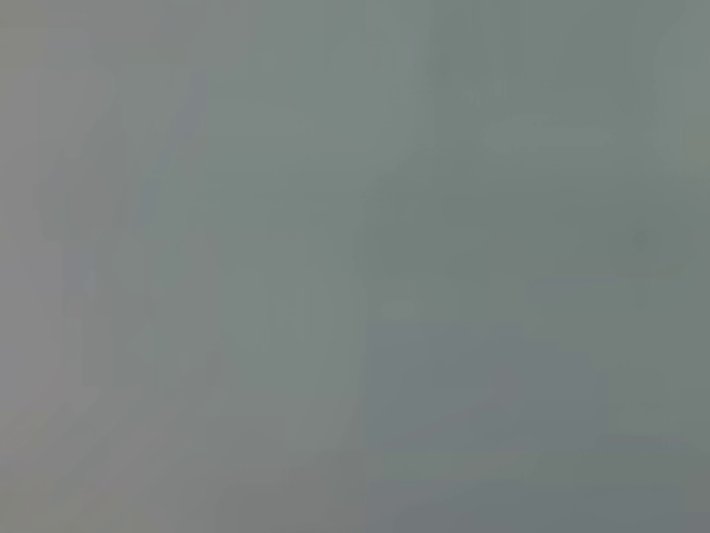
Quick sanity check: the surface at (58, 167) more than 62 cm out from the camera? Write 1 for yes and 0 for no. 0
Guess how far the surface at (269, 207) is from the lens. Report lengths in centimetres. Leave out the unit. 35.2
The surface at (93, 422) is how far from the camera in centimetres? Leave out the unit. 32.8
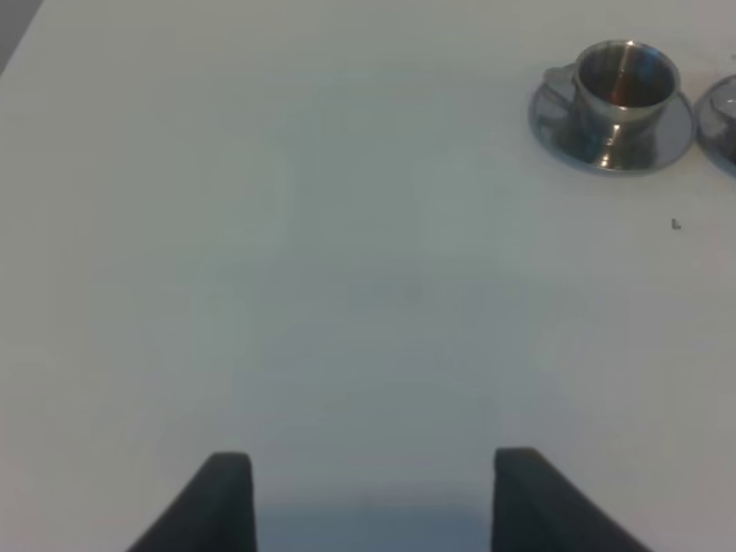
Quick sanity check: the surface at (250, 386) more than 58 cm out from the camera? Write 1 for yes and 0 for no. 0
Guess how far the surface at (516, 379) is from the lens. Report lengths in centimetres. Leave out the unit. 32.3
The surface at (457, 541) is how far from the camera in centimetres? Leave out the unit. 28.8
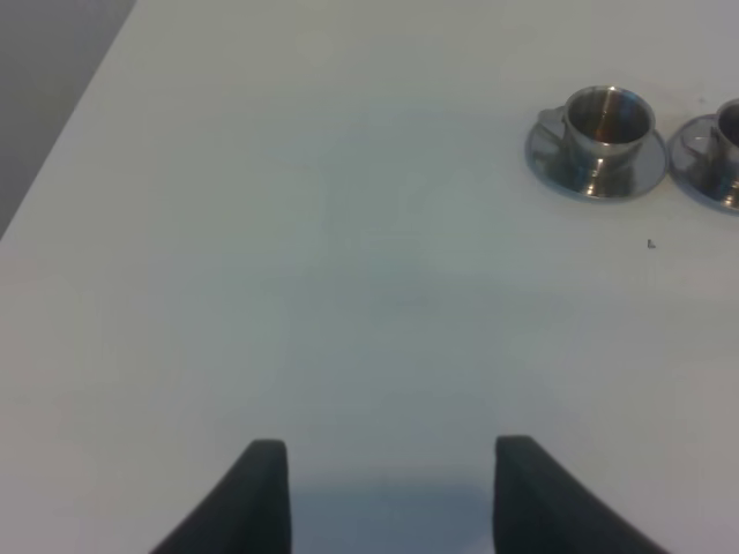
Quick sanity check: the surface at (499, 253) more than 57 cm out from the camera? Write 1 for yes and 0 for no. 0
Guess how far the surface at (321, 177) is from the lens. Report lengths in centimetres. Leave out the unit. 39.0
The surface at (506, 414) is how far from the camera in centimetres? Leave out the unit. 31.1
